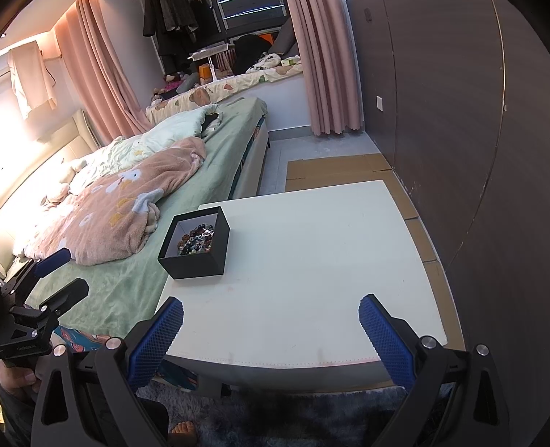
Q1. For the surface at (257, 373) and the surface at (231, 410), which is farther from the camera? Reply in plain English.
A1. The surface at (231, 410) is further away.

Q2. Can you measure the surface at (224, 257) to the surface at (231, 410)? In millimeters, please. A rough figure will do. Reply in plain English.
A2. The distance is about 531 mm.

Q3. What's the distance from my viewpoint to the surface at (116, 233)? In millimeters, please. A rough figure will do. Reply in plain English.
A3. Maybe 450 mm.

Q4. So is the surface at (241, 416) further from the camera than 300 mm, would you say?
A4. yep

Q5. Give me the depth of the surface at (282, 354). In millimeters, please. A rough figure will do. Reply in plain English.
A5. 247 mm, roughly.

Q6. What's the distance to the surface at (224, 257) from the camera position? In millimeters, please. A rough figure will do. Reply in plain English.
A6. Maybe 389 mm.

